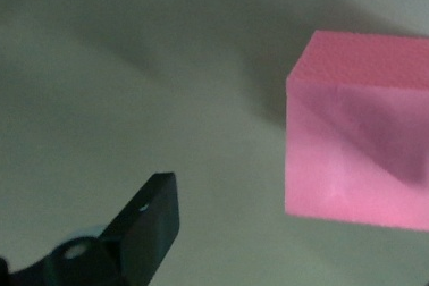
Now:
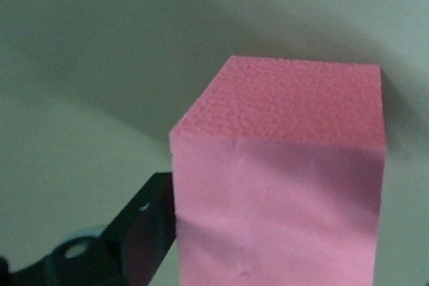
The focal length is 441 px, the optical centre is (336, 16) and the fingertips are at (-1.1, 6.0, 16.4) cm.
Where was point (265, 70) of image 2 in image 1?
[347, 41]
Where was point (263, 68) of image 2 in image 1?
[345, 40]
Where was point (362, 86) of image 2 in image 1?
out of view
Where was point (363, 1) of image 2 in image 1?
out of view
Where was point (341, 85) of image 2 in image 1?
[411, 52]
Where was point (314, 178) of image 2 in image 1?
[397, 118]
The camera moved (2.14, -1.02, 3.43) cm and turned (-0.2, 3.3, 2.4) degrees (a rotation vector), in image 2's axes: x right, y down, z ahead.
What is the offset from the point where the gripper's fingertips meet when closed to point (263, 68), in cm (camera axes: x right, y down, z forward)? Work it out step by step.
Same point in image 1: (345, 40)
Lens distortion: small
Without the rotation = (345, 40) rotated by (0.2, -3.3, -2.4) degrees = (321, 39)
Shift in x = 321 - 263 = 58 px
Pixels from centre = 321 - 336 = -15 px
Depth = (focal length * move right - pixels from centre * move ahead) / shift = (441 * 2.14 - (-15) * 3.43) / 58 = (943.74 - (-51.45)) / 58 = 995.19 / 58 = 17.2 cm
Right of the camera = (x - centre x) * depth / focal length = (263 - 336) * 17.2 / 441 = -2.8 cm
Down from the camera = (y - centre y) * depth / focal length = (68 - 16) * 17.2 / 441 = 2.0 cm
Offset = (right, down, depth) - fingertips = (-2.8, 2.0, 17.2) - (-1.1, 6.0, 16.4) = (-1.7, -4.0, 0.8) cm
Between the fingers? no
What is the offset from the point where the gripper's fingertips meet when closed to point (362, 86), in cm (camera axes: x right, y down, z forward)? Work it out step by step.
Same point in image 1: out of view, so can't triangulate
Estimated depth ≈ 15.0 cm
Right of the camera = (x - centre x) * depth / focal length = (362 - 336) * 15.0 / 441 = 0.9 cm
Down from the camera = (y - centre y) * depth / focal length = (86 - 16) * 15.0 / 441 = 2.4 cm
Offset = (right, down, depth) - fingertips = (0.9, 2.4, 15.0) - (-1.1, 6.0, 16.4) = (2.0, -3.6, -1.4) cm
Between the fingers? no
